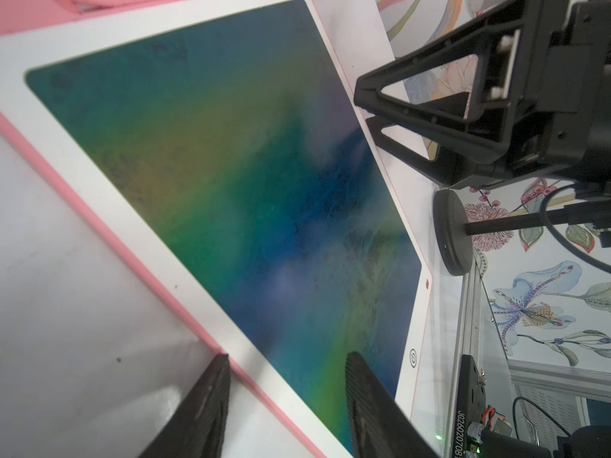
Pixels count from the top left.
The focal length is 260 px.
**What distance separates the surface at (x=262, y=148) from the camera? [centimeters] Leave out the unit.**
12.6

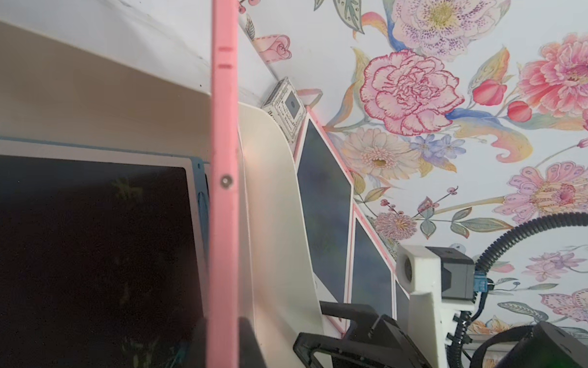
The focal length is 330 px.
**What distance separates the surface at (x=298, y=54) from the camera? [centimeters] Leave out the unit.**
52.3

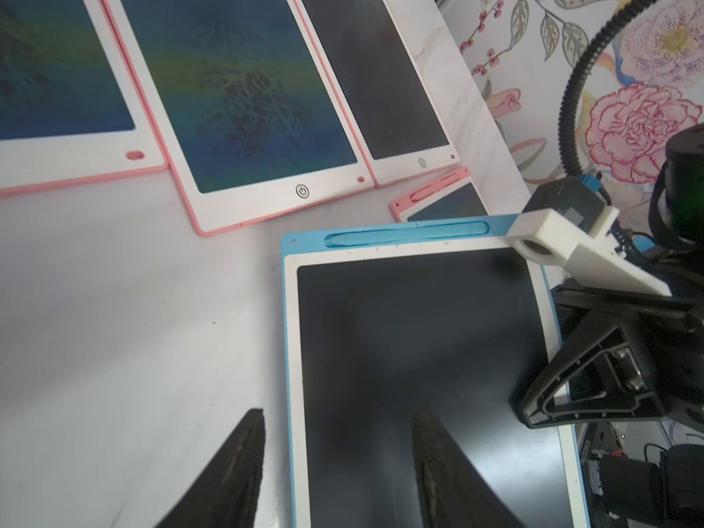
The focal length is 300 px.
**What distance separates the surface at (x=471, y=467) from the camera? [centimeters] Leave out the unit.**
7.2

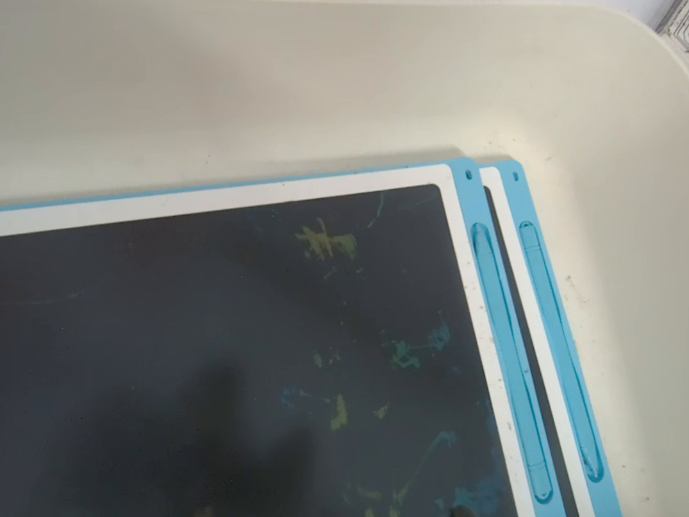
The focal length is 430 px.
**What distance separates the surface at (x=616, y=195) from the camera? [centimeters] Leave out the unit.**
21.3

